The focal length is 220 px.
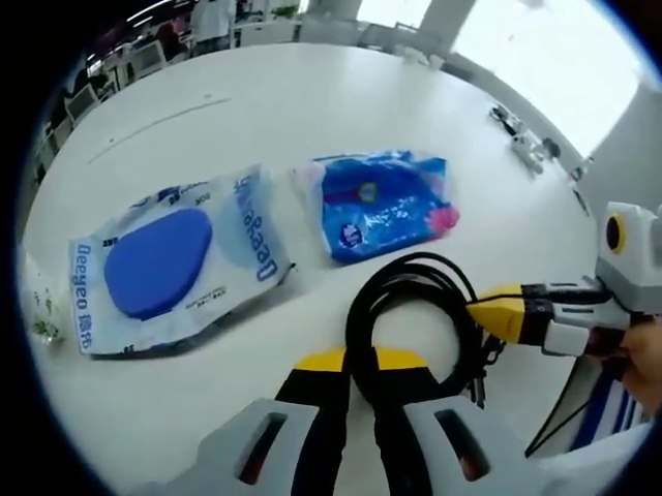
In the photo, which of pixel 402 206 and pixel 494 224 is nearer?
pixel 402 206

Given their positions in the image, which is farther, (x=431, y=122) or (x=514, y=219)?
(x=431, y=122)

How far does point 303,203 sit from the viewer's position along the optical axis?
0.170 m

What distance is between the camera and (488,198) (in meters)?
0.248

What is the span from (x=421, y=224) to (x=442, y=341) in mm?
98

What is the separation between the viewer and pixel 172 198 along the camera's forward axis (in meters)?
0.134

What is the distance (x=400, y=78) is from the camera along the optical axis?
0.435 m

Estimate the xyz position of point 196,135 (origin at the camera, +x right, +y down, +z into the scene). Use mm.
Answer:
(-185, -141, 180)

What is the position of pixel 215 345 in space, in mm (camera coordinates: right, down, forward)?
(-85, 55, 108)

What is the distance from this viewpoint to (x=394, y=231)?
171 millimetres

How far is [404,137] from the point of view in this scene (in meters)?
0.258

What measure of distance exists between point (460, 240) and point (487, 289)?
0.055 m

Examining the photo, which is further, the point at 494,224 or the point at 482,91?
the point at 482,91

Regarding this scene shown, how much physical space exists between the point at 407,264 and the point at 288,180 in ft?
0.397

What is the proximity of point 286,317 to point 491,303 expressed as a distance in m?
0.138

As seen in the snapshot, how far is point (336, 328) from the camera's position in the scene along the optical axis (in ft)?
0.437

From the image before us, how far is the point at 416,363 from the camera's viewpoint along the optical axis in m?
0.087

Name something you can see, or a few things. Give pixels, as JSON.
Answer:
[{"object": "coiled black cable", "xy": [414, 310]}, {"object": "blue oval lid", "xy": [160, 264]}]
